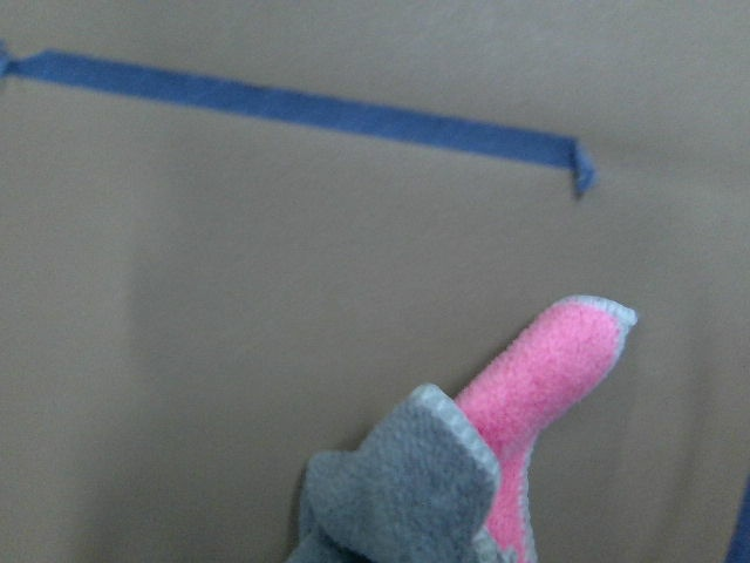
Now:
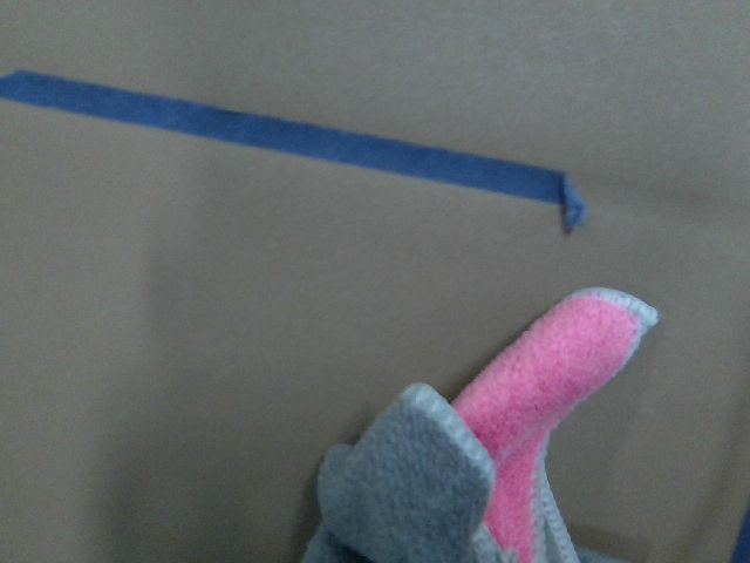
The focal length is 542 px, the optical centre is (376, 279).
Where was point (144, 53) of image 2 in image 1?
[170, 31]
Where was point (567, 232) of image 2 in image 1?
[577, 198]
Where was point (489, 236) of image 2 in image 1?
[505, 202]
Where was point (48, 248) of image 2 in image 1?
[74, 222]
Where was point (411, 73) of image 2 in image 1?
[428, 46]
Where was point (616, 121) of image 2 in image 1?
[623, 89]
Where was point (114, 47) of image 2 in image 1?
[141, 26]
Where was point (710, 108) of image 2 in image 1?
[710, 76]
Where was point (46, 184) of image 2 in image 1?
[73, 160]
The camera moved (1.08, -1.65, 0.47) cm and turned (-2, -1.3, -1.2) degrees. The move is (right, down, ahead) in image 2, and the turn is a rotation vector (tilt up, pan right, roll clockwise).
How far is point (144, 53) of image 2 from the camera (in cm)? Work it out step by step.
Same point in image 1: (170, 31)
Lens distortion: small
With the camera's turn undone = (170, 31) rotated by (2, 1.3, 1.2) degrees = (186, 6)
Shift in y = 6 - 53 = -47 px
Pixels from centre = 6 - 279 = -273 px
Depth = (focal length × move down - pixels from centre × move ahead) / shift = (542 × (-1.65) - (-273) × 0.47) / (-47) = (-894.3 - (-128.31)) / (-47) = -765.99 / (-47) = 16.3 cm
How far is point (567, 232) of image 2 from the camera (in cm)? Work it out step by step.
Same point in image 1: (577, 198)
Lens distortion: small
With the camera's turn undone = (577, 198) rotated by (2, 1.3, 1.2) degrees = (594, 182)
Shift in y = 182 - 232 = -50 px
Pixels from centre = 182 - 279 = -97 px
Depth = (focal length × move down - pixels from centre × move ahead) / shift = (542 × (-1.65) - (-97) × 0.47) / (-50) = (-894.3 - (-45.59)) / (-50) = -848.71 / (-50) = 17.0 cm
